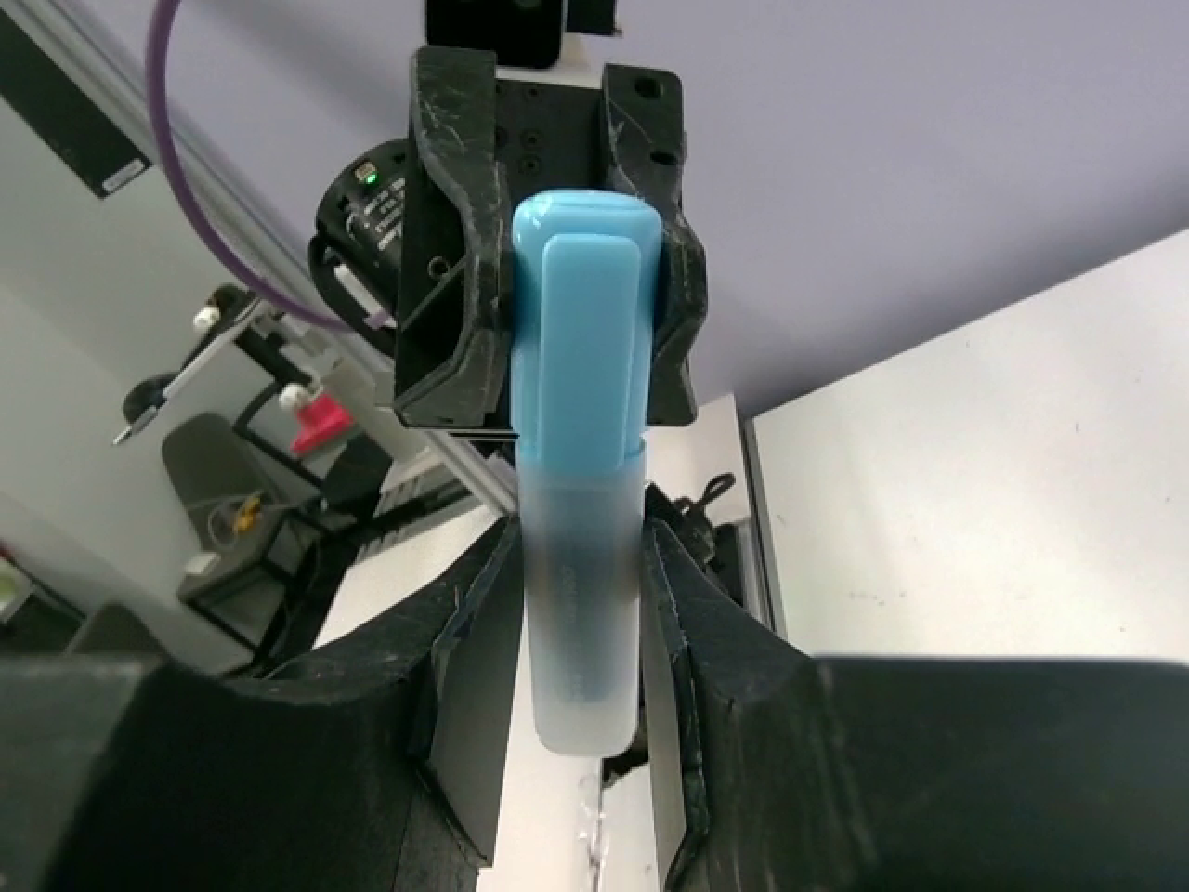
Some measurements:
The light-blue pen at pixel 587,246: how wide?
I'd put it at 2.3 cm.
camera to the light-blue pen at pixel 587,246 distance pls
The light-blue pen at pixel 587,246 sits about 11.5 cm away.
